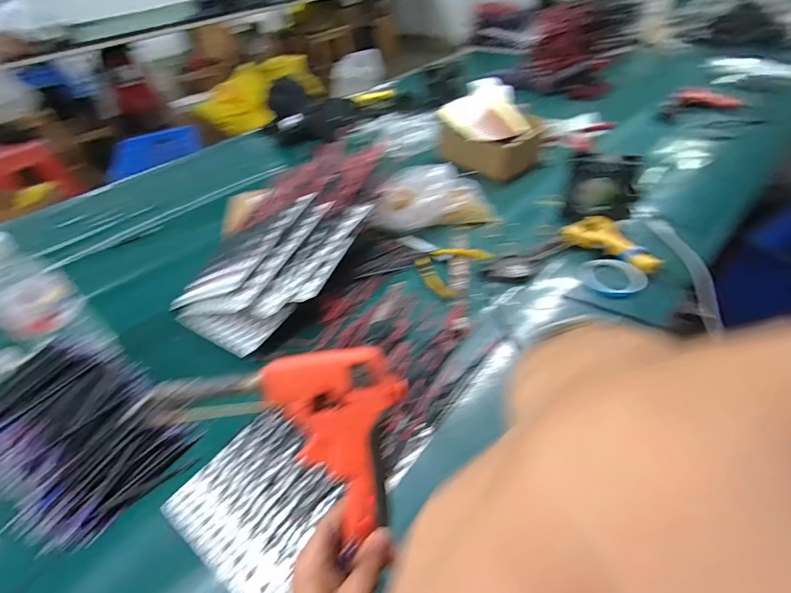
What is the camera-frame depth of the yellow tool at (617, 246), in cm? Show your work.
Edge pixels: (563, 226), (662, 263)
Real size parallel to the image plane ≈ 18.6 cm
Size in the image = √((662 − 563)² + (263 − 226)²) = 106 px
Focal length ≈ 390 px
Depth = focal length × real size ÷ size in the image = 390 × 18.6 ÷ 106 = 68.4 cm
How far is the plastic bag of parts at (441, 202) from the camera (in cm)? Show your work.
Edge pixels: (370, 221), (490, 205)
Real size parallel to the image plane ≈ 23.3 cm
Size in the image = √((490 − 370)² + (221 − 205)²) = 121 px
Depth = focal length × real size ÷ size in the image = 390 × 23.3 ÷ 121 = 75.1 cm
